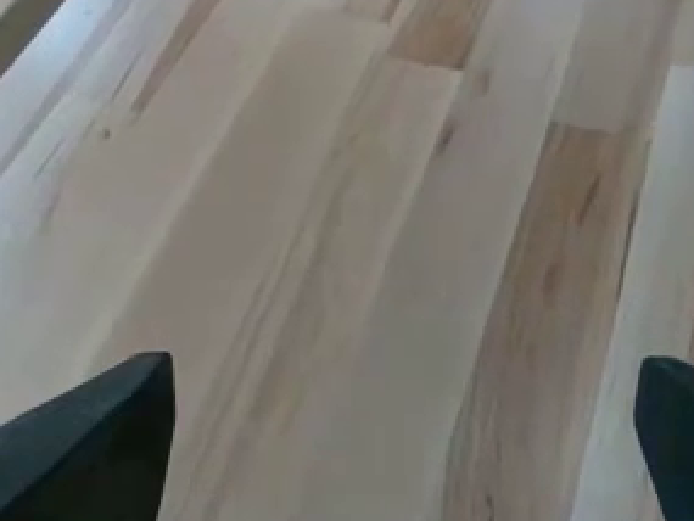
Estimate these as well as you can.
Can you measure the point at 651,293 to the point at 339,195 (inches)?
5.2in

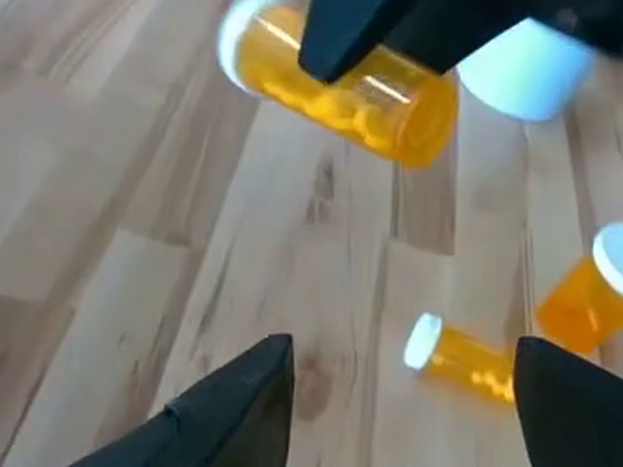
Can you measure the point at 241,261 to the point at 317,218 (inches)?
2.1in

